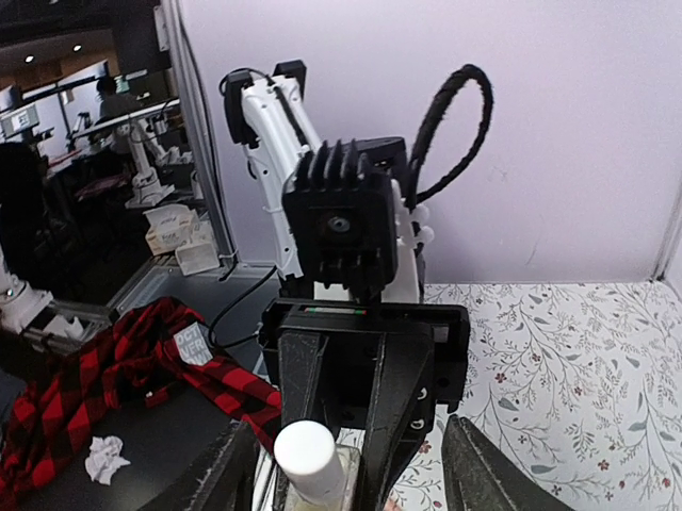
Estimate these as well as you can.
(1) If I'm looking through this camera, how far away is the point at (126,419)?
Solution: That's 46.3 centimetres.
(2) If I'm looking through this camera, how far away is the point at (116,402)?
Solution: That's 44.2 centimetres.
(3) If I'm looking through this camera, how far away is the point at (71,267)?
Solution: That's 248.2 centimetres.
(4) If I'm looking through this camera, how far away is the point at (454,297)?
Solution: That's 65.7 centimetres.
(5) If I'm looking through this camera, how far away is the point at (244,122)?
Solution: That's 40.3 centimetres.
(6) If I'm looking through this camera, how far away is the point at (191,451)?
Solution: That's 42.7 centimetres.
